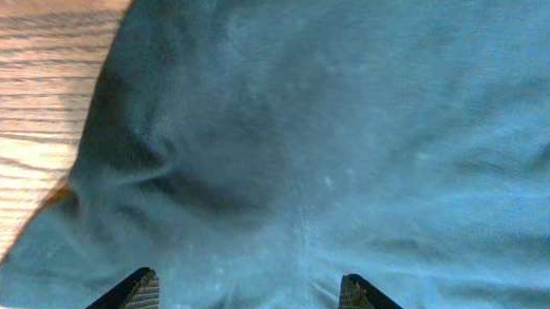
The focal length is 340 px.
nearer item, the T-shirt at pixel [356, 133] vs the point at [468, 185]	the T-shirt at pixel [356, 133]
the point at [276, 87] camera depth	4.9 inches
